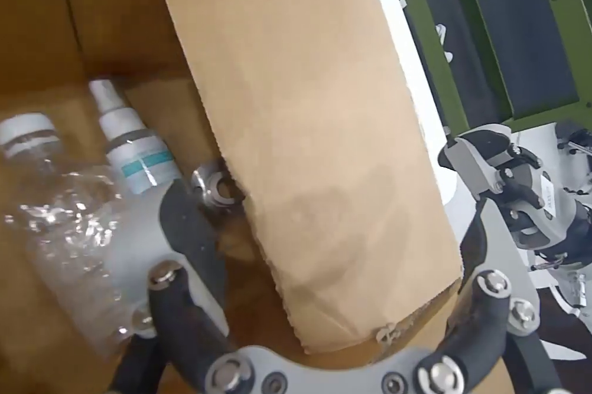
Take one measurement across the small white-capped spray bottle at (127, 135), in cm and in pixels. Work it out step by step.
Real size ≈ 3.0 cm
Edges: (107, 151), (143, 123)
Apparent size = √((143 − 107)² + (151 − 123)²) = 46 px
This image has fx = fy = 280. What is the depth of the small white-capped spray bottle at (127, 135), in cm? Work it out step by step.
Distance from the camera = focal length × real size / apparent size = 280 × 3.0 / 46 = 18.3 cm
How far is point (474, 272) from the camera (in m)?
0.087
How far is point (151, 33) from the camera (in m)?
0.178
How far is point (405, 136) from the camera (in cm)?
16.3
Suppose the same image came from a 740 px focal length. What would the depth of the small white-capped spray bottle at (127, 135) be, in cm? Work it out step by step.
Distance from the camera = focal length × real size / apparent size = 740 × 3.0 / 46 = 48.3 cm
